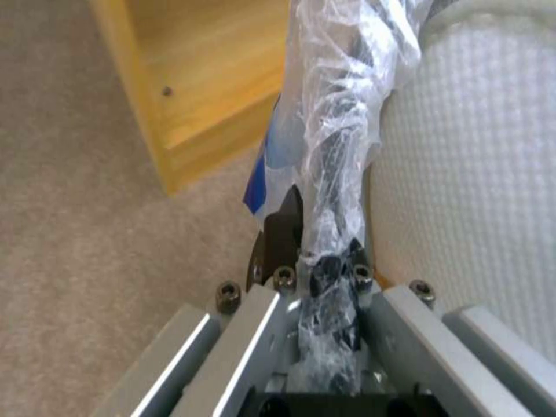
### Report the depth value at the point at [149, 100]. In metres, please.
0.314

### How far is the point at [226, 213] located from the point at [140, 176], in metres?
0.148

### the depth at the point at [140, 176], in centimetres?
46.2

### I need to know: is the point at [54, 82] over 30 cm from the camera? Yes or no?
Yes.

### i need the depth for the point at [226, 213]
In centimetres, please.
46.2

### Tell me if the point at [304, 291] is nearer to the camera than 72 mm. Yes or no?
No.

